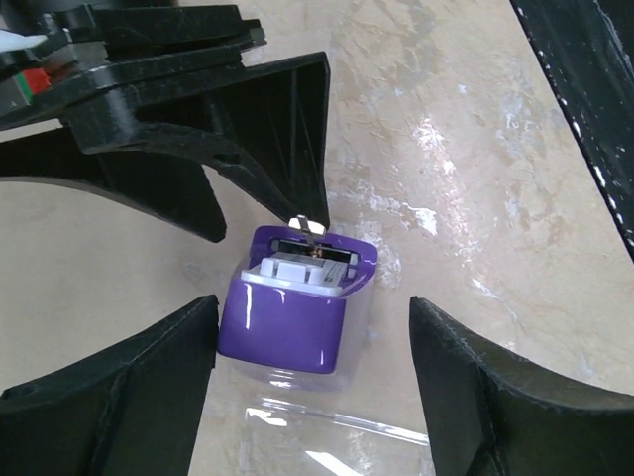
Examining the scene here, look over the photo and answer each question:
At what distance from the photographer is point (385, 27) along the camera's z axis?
0.370 metres

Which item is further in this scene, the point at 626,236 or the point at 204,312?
the point at 626,236

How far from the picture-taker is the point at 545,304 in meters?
0.319

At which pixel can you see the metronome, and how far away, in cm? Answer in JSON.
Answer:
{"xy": [291, 321], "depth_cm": 13.2}

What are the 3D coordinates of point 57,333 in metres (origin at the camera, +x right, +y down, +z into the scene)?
(-0.204, 0.075, 0.341)

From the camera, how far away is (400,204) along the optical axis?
0.341 metres

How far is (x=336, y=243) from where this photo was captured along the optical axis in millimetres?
263

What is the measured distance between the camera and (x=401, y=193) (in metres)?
0.342

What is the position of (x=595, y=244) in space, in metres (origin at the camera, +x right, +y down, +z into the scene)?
(0.220, 0.005, 0.324)

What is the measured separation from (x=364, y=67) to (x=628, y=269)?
0.882 ft

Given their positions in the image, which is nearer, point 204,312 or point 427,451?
point 204,312

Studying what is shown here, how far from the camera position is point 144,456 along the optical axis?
0.094m

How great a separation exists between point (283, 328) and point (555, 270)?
10.78 inches

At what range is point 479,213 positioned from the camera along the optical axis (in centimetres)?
33.5

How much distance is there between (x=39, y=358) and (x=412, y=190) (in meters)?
0.323

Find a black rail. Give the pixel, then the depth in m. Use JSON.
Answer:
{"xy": [632, 178], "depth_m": 0.328}

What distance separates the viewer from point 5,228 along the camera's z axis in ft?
1.182

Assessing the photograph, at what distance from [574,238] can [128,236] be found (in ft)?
1.174

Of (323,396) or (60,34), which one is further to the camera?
(323,396)
